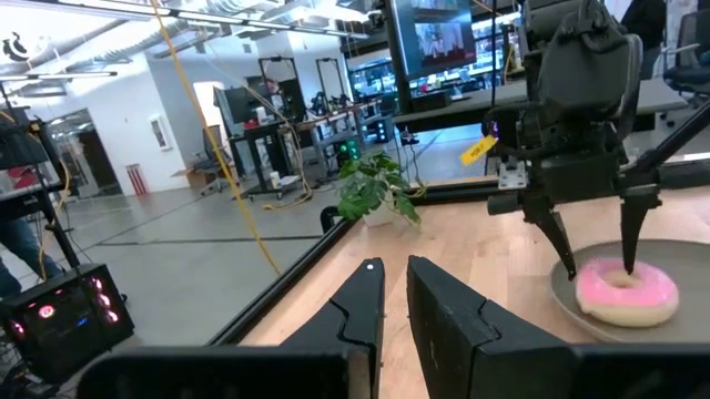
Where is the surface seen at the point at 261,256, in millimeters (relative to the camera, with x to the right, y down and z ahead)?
(-702, 391, 2607)

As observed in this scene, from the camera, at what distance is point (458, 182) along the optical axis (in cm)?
80.7

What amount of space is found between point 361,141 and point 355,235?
3858mm

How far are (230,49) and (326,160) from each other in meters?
2.123

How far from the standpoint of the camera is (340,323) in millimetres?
65

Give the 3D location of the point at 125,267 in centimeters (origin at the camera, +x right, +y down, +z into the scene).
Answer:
(-195.4, 54.7, 299.8)

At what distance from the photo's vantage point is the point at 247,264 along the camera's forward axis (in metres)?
2.521

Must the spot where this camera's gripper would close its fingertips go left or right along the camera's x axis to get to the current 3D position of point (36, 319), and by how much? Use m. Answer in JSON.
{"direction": "left", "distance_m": 1.506}

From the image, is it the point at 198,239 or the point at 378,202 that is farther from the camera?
the point at 198,239

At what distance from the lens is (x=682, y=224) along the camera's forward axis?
470 mm

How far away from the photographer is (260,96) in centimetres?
403.6

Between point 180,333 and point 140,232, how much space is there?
2.599m

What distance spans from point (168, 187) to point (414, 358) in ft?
18.880

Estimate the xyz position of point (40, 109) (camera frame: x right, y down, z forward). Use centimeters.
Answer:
(-435.6, -128.6, 487.2)

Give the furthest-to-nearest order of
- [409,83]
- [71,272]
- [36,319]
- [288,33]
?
1. [288,33]
2. [71,272]
3. [36,319]
4. [409,83]

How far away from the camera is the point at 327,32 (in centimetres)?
475.6

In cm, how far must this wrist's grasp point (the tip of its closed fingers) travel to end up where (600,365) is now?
7.6

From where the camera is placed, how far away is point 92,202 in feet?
17.242

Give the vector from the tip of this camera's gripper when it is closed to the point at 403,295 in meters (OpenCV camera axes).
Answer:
(0.048, 0.099, 0.348)

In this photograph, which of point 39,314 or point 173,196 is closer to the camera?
point 39,314

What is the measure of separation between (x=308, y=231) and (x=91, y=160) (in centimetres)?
411.6

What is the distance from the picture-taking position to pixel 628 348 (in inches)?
1.37

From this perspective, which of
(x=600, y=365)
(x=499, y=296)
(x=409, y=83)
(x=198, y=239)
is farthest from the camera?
(x=198, y=239)

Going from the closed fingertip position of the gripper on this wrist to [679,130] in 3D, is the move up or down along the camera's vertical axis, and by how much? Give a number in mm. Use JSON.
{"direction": "up", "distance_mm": 134}

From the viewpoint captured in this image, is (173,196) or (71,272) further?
(173,196)

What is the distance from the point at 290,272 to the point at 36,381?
195.4cm

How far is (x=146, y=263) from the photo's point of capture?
2.975 meters
